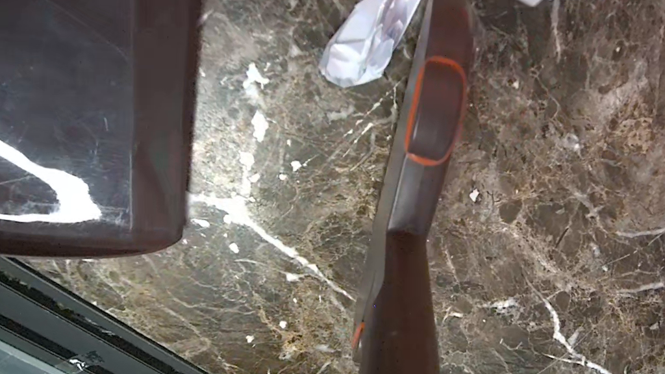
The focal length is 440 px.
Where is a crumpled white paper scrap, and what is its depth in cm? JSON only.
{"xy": [373, 29], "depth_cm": 22.5}
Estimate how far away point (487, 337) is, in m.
0.357
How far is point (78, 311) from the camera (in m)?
0.283
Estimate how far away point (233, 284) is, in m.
0.292
